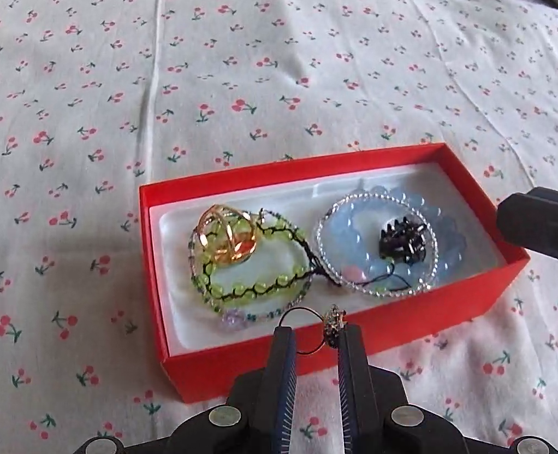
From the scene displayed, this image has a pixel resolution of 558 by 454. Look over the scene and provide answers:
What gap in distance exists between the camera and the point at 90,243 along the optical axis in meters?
0.221

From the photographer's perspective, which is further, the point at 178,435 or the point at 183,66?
the point at 183,66

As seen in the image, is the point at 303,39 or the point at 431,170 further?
the point at 303,39

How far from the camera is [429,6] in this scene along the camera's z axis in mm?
430

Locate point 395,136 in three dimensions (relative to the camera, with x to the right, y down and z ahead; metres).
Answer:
(0.089, -0.071, 0.297)

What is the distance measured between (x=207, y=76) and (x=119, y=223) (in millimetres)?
161

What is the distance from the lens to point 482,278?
0.553 ft

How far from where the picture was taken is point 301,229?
0.654 feet

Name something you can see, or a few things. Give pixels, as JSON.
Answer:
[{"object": "blue bead bracelet", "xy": [409, 199]}, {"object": "green bead bracelet", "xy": [267, 287]}, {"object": "red box", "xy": [224, 371]}]

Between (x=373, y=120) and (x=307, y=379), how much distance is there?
0.204m

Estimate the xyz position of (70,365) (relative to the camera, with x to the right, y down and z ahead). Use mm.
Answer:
(-108, 70, 176)

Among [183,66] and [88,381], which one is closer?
[88,381]

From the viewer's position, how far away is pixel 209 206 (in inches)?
7.95

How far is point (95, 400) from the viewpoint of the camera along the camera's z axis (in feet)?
0.549

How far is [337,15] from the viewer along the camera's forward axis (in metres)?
0.384

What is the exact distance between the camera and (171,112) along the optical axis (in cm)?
28.9

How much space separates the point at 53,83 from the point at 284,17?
0.233 metres

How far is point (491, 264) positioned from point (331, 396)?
0.108 metres
